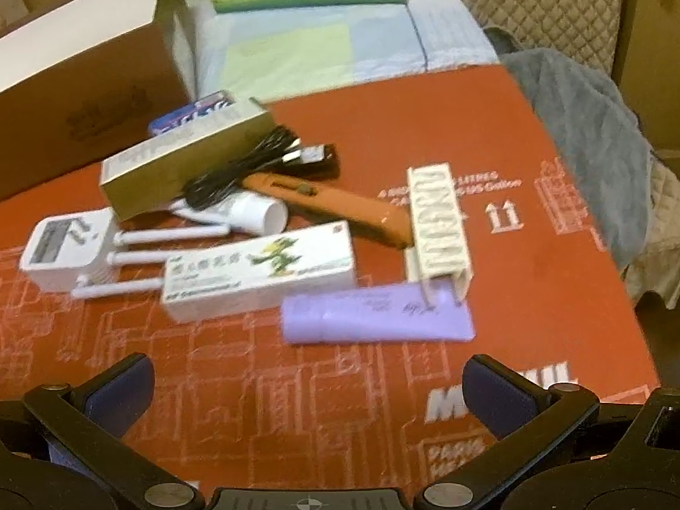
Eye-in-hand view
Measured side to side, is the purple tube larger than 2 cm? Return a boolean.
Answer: True
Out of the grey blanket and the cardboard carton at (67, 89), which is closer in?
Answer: The cardboard carton
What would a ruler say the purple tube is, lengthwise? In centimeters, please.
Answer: Approx. 11.1 cm
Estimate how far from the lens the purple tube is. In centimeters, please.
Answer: Approx. 26.8 cm
